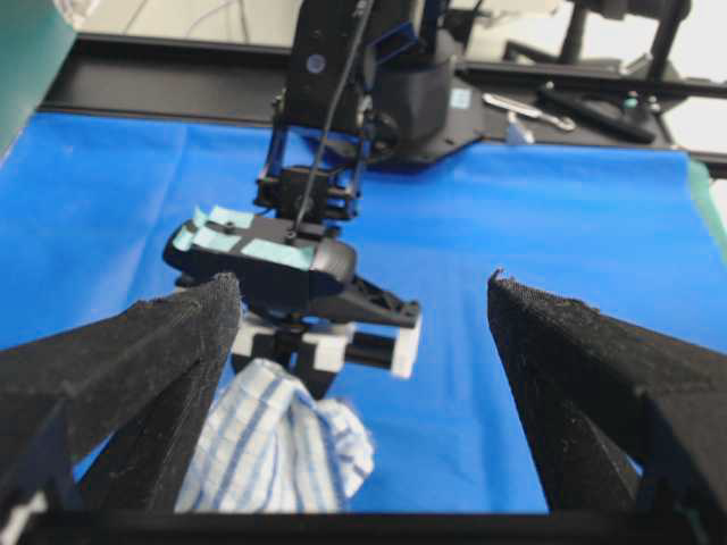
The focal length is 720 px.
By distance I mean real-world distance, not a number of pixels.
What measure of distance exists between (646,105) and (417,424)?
58.3cm

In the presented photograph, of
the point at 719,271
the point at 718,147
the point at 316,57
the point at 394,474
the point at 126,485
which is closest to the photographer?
the point at 126,485

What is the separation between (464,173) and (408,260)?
15.3 centimetres

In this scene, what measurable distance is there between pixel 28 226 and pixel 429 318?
1.178 feet

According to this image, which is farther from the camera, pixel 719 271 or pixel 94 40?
pixel 94 40

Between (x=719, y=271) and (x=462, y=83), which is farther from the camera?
(x=462, y=83)

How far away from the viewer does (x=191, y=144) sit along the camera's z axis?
74.5 centimetres

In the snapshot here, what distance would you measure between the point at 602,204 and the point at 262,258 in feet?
1.548

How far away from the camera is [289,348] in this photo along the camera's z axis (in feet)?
1.258

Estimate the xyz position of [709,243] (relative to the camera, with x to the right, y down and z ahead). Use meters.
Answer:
(0.330, -0.022, 0.662)

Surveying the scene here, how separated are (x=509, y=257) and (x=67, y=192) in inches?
16.18

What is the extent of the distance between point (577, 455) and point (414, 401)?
0.387 m

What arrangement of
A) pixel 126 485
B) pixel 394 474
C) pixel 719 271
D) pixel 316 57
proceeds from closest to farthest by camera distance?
pixel 126 485, pixel 316 57, pixel 394 474, pixel 719 271

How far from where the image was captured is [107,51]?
0.908m

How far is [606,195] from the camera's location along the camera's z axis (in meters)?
0.713

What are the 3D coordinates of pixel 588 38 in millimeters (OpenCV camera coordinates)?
(731, -705, 2212)

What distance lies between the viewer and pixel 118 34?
91.6 centimetres

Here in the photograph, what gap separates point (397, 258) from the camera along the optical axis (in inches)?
24.58

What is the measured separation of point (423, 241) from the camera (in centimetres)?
64.5

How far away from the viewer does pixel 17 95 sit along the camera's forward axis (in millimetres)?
751

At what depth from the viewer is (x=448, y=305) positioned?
58.2cm

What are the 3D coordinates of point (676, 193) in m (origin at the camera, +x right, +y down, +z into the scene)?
(0.325, -0.074, 0.719)

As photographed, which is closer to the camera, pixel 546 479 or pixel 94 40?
pixel 546 479
